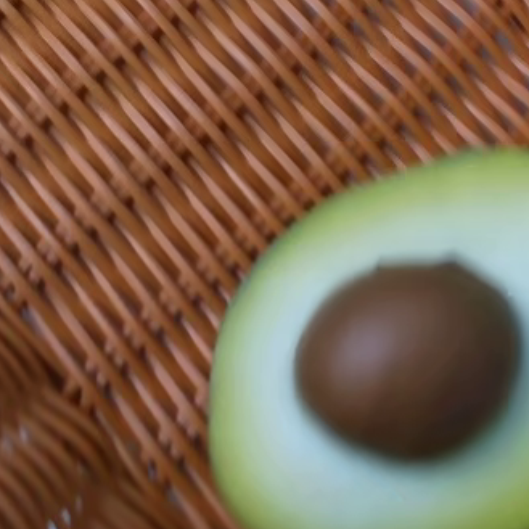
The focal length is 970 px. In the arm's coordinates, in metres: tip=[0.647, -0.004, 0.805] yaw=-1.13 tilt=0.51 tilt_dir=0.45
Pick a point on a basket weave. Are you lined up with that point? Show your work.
Basket weave: pixel (111, 23)
Going straight down, the gripper lands at: (331, 392)
Offset right in the picture ~ -0.046 m
Offset up in the picture ~ 0.075 m
Picture right, in the arm's axes = (cos(yaw), sin(yaw)) = (cos(-1.13), sin(-1.13)) = (0.427, -0.904)
Picture up, in the arm's axes = (-sin(yaw), cos(yaw)) = (0.904, 0.427)
Move = offset right * picture right + offset up * picture up = -0.046 * (0.427, -0.904) + 0.075 * (0.904, 0.427) = (0.048, 0.074) m
New position = tip + move = (0.647, -0.004) + (0.048, 0.074) = (0.695, 0.070) m
Length of the move = sqrt(0.048**2 + 0.074**2) = 0.088 m
Lined up (within 0.02 m)? 0.088 >= 0.02, so no
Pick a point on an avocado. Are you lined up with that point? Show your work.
Avocado: pixel (463, 344)
Going straight down, the gripper lands at: (331, 392)
Offset right in the picture ~ 0.021 m
Offset up in the picture ~ 0.007 m
Picture right, in the arm's axes = (cos(yaw), sin(yaw)) = (cos(-1.13), sin(-1.13)) = (0.427, -0.904)
Picture up, in the arm's axes = (-sin(yaw), cos(yaw)) = (0.904, 0.427)
Move = offset right * picture right + offset up * picture up = 0.021 * (0.427, -0.904) + 0.007 * (0.904, 0.427) = (0.015, -0.016) m
New position = tip + move = (0.647, -0.004) + (0.015, -0.016) = (0.662, -0.020) m
Length of the move = sqrt(0.015**2 + (-0.016)**2) = 0.022 m
Lined up (within 0.02 m)? 0.022 >= 0.02, so no
